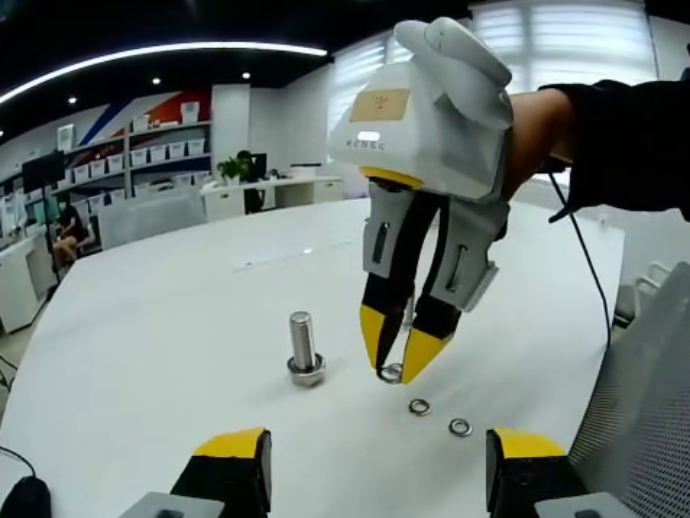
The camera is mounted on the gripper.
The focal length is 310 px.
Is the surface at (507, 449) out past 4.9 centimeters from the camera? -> yes
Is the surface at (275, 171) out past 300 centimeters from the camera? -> yes
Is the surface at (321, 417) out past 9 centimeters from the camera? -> yes
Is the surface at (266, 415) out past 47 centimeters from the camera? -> no
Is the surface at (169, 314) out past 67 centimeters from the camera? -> no
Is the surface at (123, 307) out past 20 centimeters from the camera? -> yes
